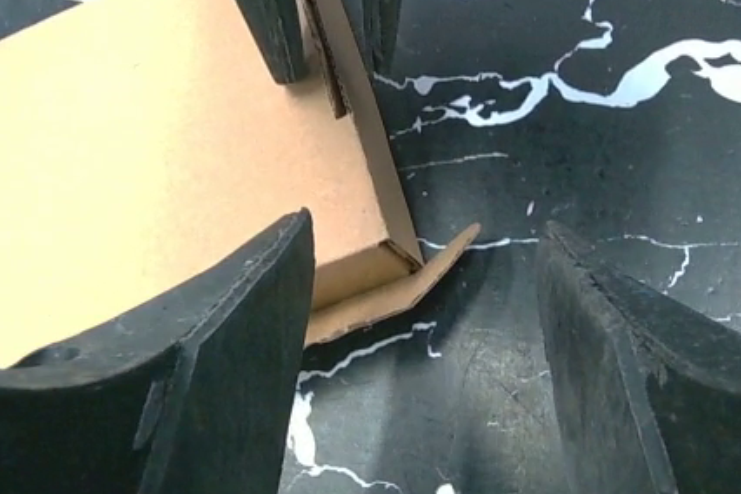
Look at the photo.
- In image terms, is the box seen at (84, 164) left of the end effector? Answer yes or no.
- Yes
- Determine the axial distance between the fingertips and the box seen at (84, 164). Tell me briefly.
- About 4.8 centimeters along the axis.
